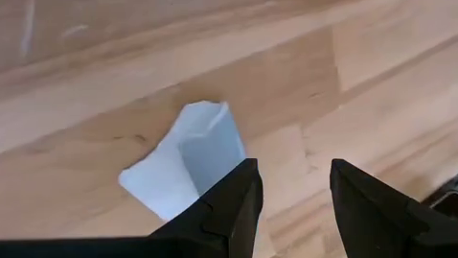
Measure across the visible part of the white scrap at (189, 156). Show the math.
Actual span ≈ 6.1 cm
Edge pixels: (143, 203), (232, 115)
Span in pixels = √((232 − 143)² + (203 − 115)²) = 125 px
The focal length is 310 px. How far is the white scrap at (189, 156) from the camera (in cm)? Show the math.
Distance from the camera = focal length × actual span ÷ span in pixels = 310 × 6.1 ÷ 125 = 15.1 cm
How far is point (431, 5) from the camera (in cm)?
21.7
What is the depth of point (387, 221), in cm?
6.6
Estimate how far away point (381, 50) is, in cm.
20.4
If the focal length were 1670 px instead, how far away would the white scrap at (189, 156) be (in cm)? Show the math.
Distance from the camera = focal length × actual span ÷ span in pixels = 1670 × 6.1 ÷ 125 = 81.5 cm
